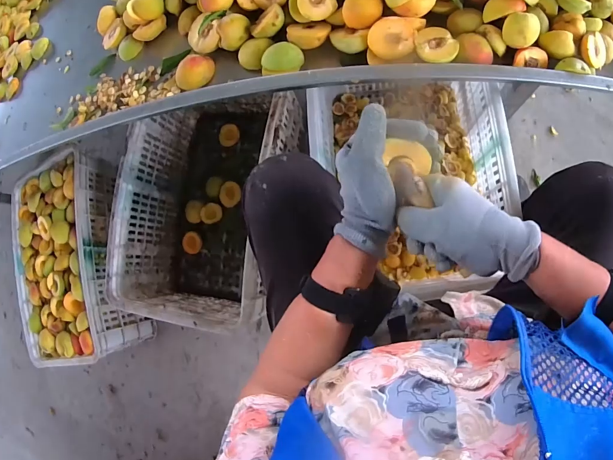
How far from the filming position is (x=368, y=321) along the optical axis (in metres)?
0.401

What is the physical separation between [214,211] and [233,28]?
1.706ft

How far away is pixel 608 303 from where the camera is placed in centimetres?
22.6

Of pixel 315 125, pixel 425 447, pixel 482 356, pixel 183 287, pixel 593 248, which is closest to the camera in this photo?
pixel 425 447

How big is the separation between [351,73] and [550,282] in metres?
0.353

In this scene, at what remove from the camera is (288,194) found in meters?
0.425

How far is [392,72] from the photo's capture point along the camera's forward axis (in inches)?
17.46

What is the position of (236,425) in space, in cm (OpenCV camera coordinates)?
(-7.6, 17.8, 30.4)

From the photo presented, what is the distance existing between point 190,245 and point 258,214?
573mm

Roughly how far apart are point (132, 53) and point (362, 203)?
1.894 feet

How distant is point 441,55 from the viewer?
17.11 inches

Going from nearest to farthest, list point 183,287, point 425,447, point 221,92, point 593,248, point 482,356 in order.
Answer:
point 425,447
point 482,356
point 593,248
point 221,92
point 183,287

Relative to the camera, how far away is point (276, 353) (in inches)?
13.83

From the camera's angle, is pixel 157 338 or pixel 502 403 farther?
pixel 157 338

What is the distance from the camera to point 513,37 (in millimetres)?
396

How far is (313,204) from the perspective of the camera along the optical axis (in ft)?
1.392

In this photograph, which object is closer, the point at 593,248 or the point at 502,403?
the point at 502,403

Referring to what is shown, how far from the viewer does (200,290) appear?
3.118ft

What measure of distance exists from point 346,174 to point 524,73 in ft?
1.016

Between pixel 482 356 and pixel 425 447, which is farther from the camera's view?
pixel 482 356

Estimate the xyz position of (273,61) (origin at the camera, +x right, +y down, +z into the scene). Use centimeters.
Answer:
(-5.9, -24.2, 49.3)

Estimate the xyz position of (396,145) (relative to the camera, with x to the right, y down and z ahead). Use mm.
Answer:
(86, -83, 343)

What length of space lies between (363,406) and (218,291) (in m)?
0.755
